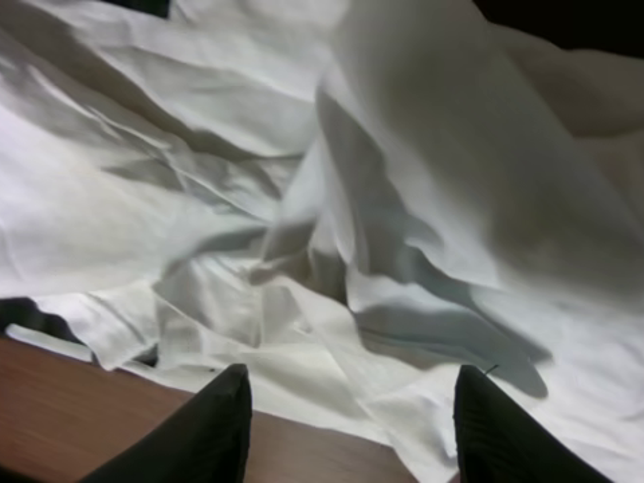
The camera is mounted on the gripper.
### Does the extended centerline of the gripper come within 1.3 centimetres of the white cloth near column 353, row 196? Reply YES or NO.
NO

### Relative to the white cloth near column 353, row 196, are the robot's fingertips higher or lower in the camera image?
lower

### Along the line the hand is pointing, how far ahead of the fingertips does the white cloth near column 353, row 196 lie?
44 millimetres

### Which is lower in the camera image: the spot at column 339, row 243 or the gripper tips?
the gripper tips

